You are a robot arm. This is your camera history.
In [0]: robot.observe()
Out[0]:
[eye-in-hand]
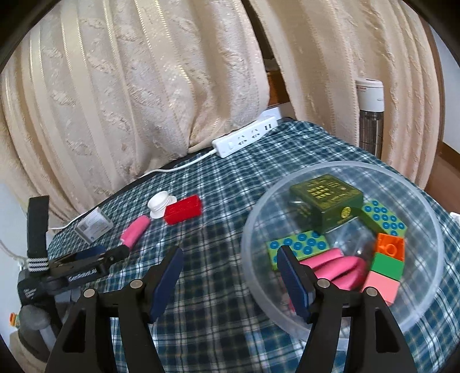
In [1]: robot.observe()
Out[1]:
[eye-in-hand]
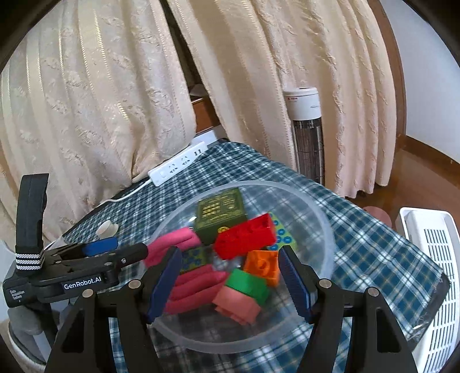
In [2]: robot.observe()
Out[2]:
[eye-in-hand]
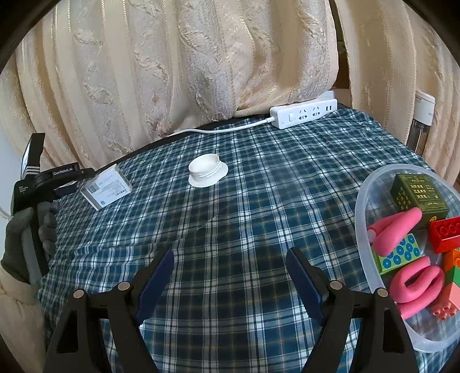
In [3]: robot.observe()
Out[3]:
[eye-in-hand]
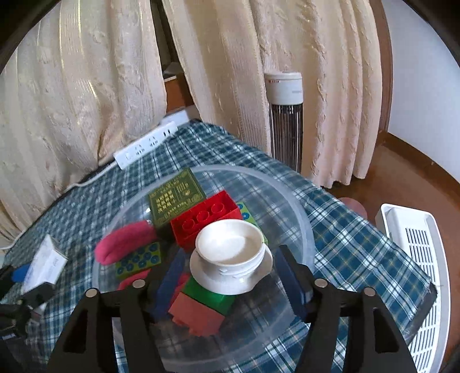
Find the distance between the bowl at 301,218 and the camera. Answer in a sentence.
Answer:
The distance between the lens and the bowl at 301,218 is 143 mm.
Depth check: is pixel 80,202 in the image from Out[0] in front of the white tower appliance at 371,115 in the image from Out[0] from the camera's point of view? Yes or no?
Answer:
no
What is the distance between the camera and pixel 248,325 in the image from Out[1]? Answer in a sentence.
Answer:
Along the camera's viewing axis, pixel 248,325 in the image from Out[1] is 135 mm out.
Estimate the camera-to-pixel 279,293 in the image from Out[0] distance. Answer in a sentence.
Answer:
The depth of pixel 279,293 in the image from Out[0] is 149 mm.
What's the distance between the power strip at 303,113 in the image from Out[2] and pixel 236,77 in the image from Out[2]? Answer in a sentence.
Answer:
The Euclidean distance from the power strip at 303,113 in the image from Out[2] to pixel 236,77 in the image from Out[2] measures 163 mm.
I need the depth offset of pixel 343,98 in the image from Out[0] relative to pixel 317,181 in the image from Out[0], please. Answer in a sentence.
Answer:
Pixel 343,98 in the image from Out[0] is farther from the camera than pixel 317,181 in the image from Out[0] by 154 mm.
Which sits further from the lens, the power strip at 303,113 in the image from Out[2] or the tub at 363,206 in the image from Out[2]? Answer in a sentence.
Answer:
Between the power strip at 303,113 in the image from Out[2] and the tub at 363,206 in the image from Out[2], the one that lies farther from the camera is the power strip.
